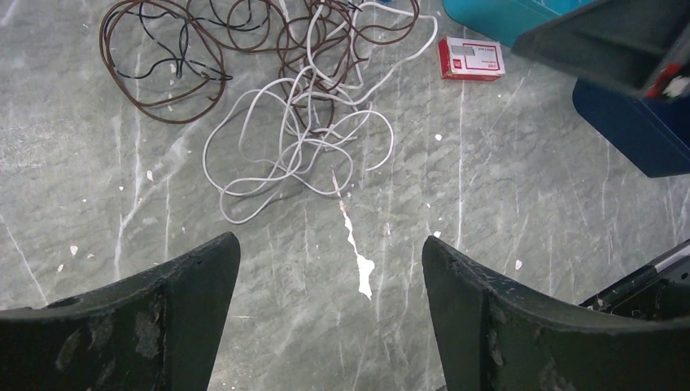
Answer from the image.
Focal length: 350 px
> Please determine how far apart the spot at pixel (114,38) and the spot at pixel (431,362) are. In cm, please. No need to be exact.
37
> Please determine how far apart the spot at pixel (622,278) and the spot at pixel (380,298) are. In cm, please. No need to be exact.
34
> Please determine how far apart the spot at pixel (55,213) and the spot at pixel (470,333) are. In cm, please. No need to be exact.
26
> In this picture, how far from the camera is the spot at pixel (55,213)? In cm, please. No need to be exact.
23
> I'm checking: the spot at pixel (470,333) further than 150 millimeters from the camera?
No.
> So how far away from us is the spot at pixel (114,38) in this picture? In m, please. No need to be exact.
0.25
